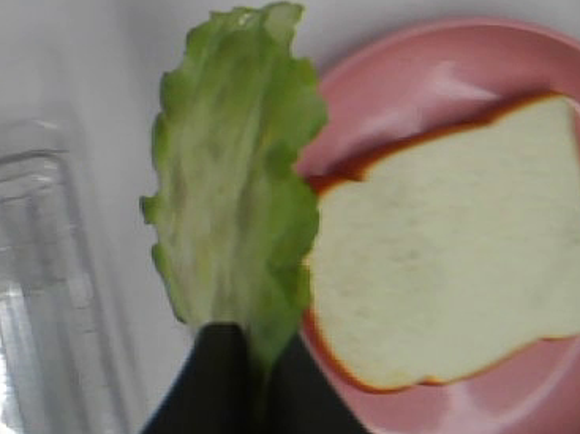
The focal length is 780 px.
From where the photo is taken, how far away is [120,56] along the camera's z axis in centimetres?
31.0

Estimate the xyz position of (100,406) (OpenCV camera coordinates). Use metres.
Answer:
(-0.076, 0.076, 0.314)

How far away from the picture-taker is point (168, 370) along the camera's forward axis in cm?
32.2

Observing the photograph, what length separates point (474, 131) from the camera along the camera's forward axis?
1.064 ft

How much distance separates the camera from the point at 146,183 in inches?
12.42

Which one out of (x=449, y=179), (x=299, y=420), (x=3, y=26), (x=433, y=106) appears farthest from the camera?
(x=433, y=106)

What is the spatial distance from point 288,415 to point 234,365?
0.048 ft

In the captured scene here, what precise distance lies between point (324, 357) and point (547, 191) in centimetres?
11.7

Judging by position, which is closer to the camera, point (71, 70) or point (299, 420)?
point (299, 420)

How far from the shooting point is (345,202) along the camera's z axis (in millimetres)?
312

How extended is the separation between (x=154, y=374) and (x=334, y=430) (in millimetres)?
244

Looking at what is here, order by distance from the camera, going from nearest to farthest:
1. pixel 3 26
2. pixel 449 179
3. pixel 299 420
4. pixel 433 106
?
pixel 299 420 < pixel 3 26 < pixel 449 179 < pixel 433 106

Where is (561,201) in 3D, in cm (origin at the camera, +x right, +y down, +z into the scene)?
(11.4, -0.7, 33.9)

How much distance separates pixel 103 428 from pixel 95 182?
99mm

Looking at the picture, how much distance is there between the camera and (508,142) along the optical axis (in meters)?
0.33

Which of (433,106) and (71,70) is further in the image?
(433,106)

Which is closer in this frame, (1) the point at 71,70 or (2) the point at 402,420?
(1) the point at 71,70

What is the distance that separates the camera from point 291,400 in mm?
94

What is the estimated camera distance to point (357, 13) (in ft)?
1.11

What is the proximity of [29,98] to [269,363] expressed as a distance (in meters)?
0.23

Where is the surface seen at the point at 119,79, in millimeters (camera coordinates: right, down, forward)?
(-69, -56, 311)

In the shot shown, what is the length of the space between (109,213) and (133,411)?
0.265ft

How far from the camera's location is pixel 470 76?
344 millimetres
